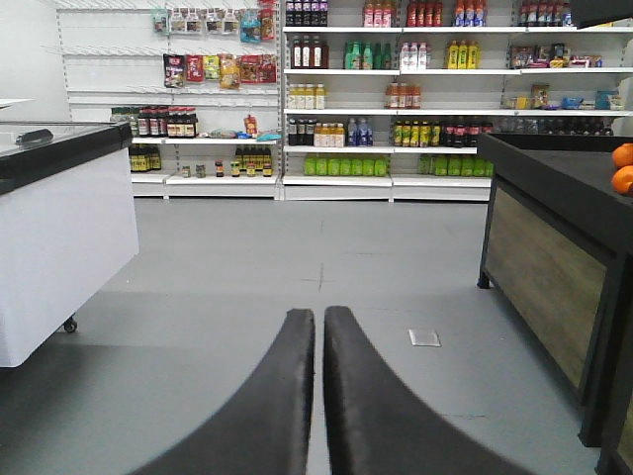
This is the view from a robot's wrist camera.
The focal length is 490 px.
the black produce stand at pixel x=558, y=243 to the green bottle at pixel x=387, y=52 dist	273.6 centimeters
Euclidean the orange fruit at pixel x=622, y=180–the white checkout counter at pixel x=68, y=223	160.4 centimeters
